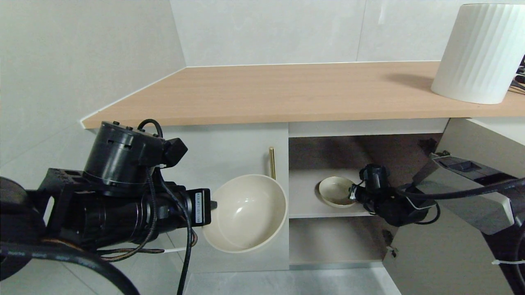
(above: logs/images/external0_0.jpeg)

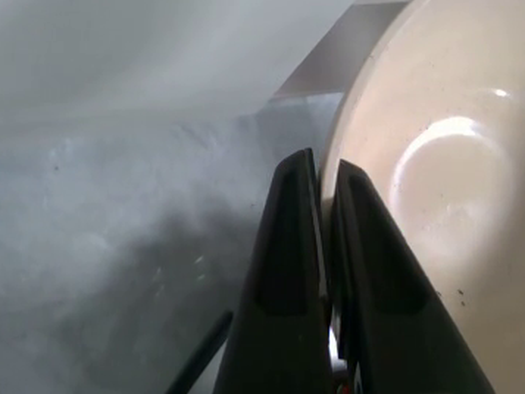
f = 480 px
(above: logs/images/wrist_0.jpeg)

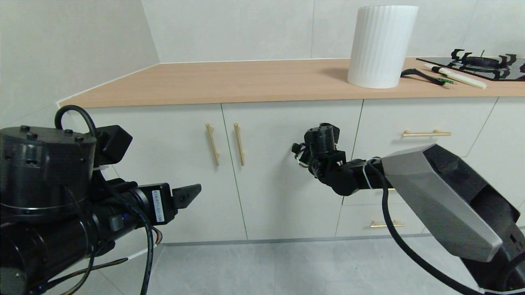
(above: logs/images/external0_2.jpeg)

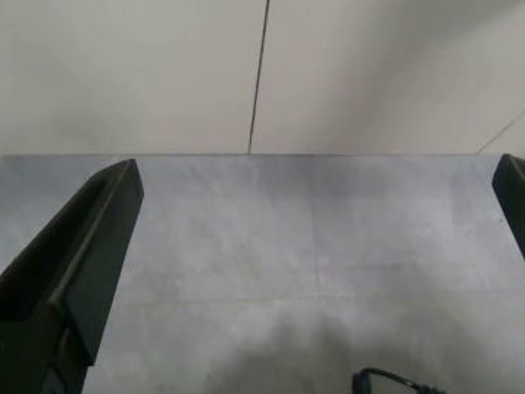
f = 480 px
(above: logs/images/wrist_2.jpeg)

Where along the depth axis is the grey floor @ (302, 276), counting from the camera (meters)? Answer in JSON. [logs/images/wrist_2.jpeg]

{"answer_m": 0.843}

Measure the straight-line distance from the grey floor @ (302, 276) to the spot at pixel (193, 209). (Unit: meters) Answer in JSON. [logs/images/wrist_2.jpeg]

{"answer_m": 0.232}

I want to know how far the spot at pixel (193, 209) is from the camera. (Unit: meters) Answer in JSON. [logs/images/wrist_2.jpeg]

{"answer_m": 0.871}

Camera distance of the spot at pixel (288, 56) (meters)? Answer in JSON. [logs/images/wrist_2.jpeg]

{"answer_m": 0.543}

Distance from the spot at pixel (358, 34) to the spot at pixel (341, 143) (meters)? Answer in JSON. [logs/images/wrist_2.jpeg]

{"answer_m": 0.278}

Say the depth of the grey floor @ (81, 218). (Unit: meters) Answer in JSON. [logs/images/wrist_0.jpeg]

{"answer_m": 0.735}

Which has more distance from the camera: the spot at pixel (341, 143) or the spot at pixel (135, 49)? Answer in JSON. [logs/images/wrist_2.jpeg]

{"answer": "spot at pixel (341, 143)"}

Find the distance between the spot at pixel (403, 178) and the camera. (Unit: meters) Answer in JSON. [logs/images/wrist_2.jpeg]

{"answer_m": 0.921}

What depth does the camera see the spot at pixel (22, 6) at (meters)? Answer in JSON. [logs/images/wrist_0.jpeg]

{"answer_m": 0.254}

